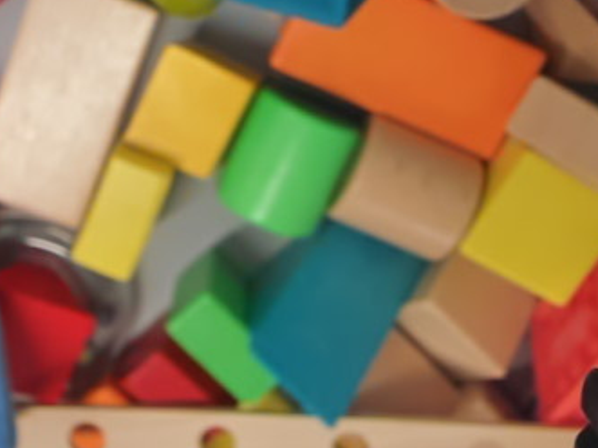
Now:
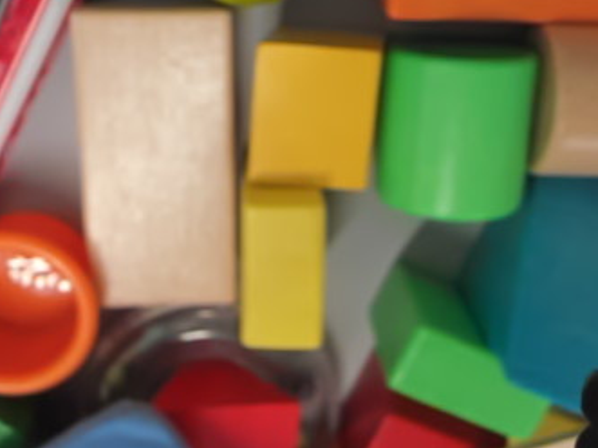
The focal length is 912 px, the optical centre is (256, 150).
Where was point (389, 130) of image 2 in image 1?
[238, 144]
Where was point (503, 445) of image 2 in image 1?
[233, 405]
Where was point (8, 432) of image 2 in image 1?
out of view
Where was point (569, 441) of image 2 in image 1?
[280, 416]
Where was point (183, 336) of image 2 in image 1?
[27, 240]
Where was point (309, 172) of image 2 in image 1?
[170, 151]
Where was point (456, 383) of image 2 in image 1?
[214, 344]
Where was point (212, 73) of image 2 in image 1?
[127, 51]
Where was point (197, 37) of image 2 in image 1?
[127, 20]
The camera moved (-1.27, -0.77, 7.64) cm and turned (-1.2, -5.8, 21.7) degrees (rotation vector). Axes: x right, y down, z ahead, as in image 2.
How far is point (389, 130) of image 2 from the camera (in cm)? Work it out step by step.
Match in image 1: (238, 144)
Lens distortion: small
Corrected for the turn = (238, 144) rotated by (1.2, 5.8, -21.7) degrees = (324, 115)
Parallax in x = 324 - 389 = -65 px
Pixels from centre = 324 - 256 = 68 px
Depth = (focal length * move right - pixels from centre * move ahead) / parallax = (912 * (-1.27) - 68 * 7.64) / (-65) = (-1158.24 - 519.52) / (-65) = -1677.76 / (-65) = 25.8 cm
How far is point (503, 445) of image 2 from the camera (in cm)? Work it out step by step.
Match in image 1: (233, 405)
Lens distortion: small
Corrected for the turn = (233, 405) rotated by (1.2, 5.8, -21.7) degrees = (416, 360)
Parallax in x = 416 - 503 = -87 px
Pixels from centre = 416 - 256 = 160 px
Depth = (focal length * move right - pixels from centre * move ahead) / parallax = (912 * (-1.27) - 160 * 7.64) / (-87) = (-1158.24 - 1222.4) / (-87) = -2380.64 / (-87) = 27.4 cm
